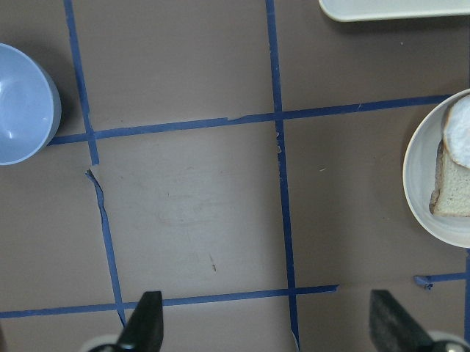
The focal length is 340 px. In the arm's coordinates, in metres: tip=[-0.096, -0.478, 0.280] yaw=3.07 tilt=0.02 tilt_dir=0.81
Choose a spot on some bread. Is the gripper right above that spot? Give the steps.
Bread: at (451, 193)
Going straight down, the gripper lands at: (250, 192)
Error right in the image ~ 0.249 m
Error up in the image ~ -0.002 m
Image right, in the arm's axes = (cos(yaw), sin(yaw)) = (cos(3.07), sin(3.07)) = (-0.997, 0.072)
Image up, in the arm's axes = (-sin(yaw), cos(yaw)) = (-0.072, -0.997)
Move = error right * image right + error up * image up = 0.249 * (-0.997, 0.072) + (-0.002) * (-0.072, -0.997) = (-0.248, 0.020) m
Target = tip + move = (-0.096, -0.478) + (-0.248, 0.020) = (-0.344, -0.458) m
Length of the move = sqrt((-0.248)**2 + 0.020**2) = 0.249 m
Lined up (within 0.02 m)? 0.249 >= 0.02, so no
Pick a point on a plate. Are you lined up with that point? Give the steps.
Plate: at (451, 230)
Going straight down, the gripper lands at: (250, 192)
Error right in the image ~ 0.256 m
Error up in the image ~ -0.052 m
Image right, in the arm's axes = (cos(yaw), sin(yaw)) = (cos(3.07), sin(3.07)) = (-0.997, 0.072)
Image up, in the arm's axes = (-sin(yaw), cos(yaw)) = (-0.072, -0.997)
Move = error right * image right + error up * image up = 0.256 * (-0.997, 0.072) + (-0.052) * (-0.072, -0.997) = (-0.251, 0.070) m
Target = tip + move = (-0.096, -0.478) + (-0.251, 0.070) = (-0.347, -0.408) m
Length of the move = sqrt((-0.251)**2 + 0.070**2) = 0.261 m
Lined up (within 0.02 m)? 0.261 >= 0.02, so no
